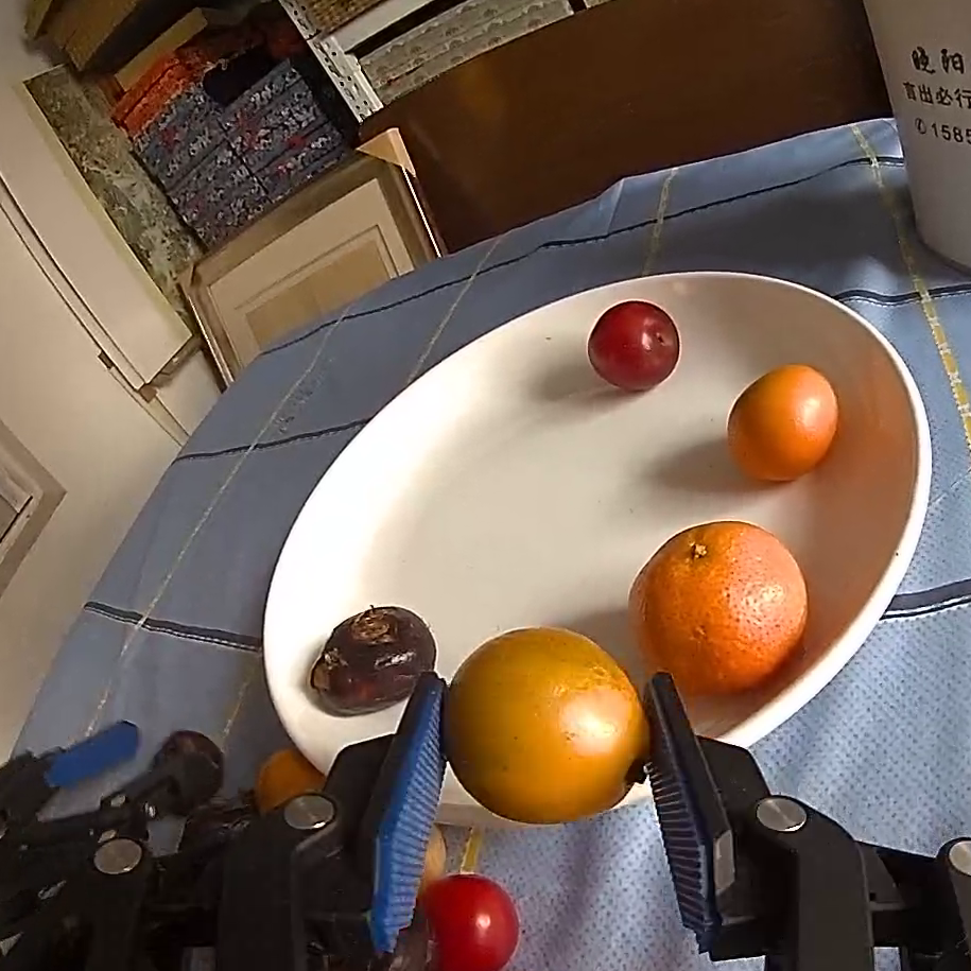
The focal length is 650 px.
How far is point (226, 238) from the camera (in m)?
1.270
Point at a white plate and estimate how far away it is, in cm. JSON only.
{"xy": [510, 495], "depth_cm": 28.1}
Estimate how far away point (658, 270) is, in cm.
37.4
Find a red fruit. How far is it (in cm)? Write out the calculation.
Position in the image: (635, 341)
Opposite edges: (603, 377), (666, 314)
Size in pixels = √((666 − 603)² + (377 − 314)²) = 89 px
Actual size ≈ 3.9 cm
Distance from the camera = focal length × actual size / size in pixels = 650 × 3.9 / 89 = 28.5 cm
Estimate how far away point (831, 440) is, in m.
0.198
